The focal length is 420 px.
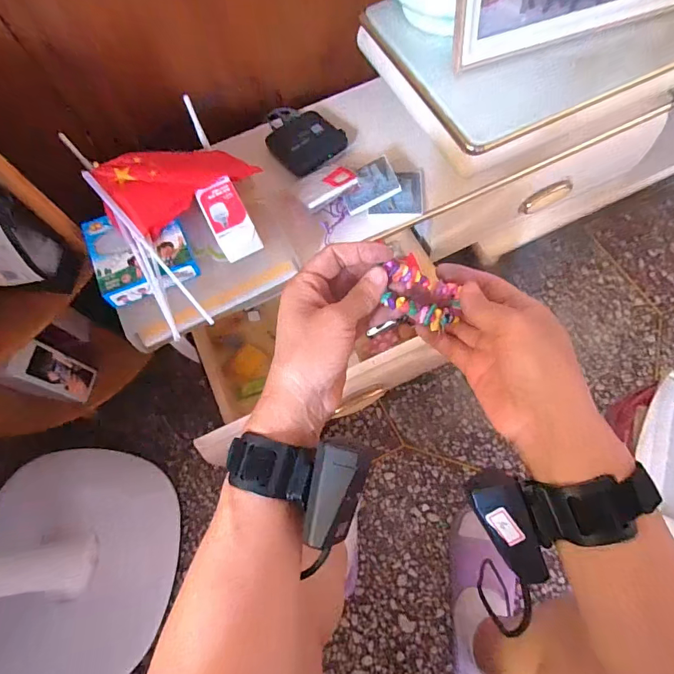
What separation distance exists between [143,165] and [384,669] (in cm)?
86.7

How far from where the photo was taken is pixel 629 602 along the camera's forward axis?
24.4 centimetres

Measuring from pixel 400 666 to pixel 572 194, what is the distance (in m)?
0.902

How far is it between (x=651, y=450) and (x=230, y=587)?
529 millimetres

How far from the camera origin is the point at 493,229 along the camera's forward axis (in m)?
0.852

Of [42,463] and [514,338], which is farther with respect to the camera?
[42,463]

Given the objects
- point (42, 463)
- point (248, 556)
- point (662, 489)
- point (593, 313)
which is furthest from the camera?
point (593, 313)

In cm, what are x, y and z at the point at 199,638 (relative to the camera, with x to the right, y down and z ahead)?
(-7.9, 17.3, 24.3)

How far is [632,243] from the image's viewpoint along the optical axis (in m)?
0.971

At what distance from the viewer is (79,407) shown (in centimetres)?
94.6

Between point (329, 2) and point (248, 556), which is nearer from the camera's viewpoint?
point (248, 556)

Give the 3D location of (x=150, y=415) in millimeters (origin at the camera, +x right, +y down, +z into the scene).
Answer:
(-393, 165, 893)

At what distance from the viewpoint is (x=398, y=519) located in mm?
787

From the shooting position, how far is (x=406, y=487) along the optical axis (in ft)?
2.649

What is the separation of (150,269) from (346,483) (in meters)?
0.407

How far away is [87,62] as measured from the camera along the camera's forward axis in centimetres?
63.8

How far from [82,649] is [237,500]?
847 mm

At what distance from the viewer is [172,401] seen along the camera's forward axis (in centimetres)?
90.4

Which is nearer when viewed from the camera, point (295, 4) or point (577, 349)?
point (295, 4)

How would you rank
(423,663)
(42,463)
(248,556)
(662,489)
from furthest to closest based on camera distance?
(42,463)
(423,663)
(662,489)
(248,556)

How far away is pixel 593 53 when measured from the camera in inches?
23.41

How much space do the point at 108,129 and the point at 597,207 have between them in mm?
965

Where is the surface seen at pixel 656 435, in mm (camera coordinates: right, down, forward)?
(401, 124, 533)
